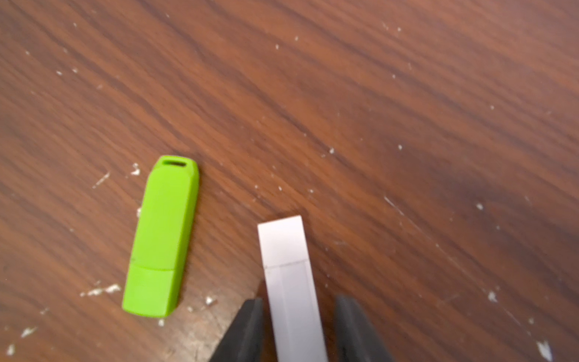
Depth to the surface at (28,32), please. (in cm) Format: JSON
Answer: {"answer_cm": 12.2}
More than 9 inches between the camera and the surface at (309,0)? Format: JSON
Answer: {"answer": false}
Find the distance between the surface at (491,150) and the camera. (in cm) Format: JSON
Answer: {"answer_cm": 10.8}
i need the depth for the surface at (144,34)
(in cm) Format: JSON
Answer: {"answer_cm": 12.0}
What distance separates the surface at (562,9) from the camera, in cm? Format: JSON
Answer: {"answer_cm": 11.8}
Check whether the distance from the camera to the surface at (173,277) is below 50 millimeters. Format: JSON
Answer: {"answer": false}
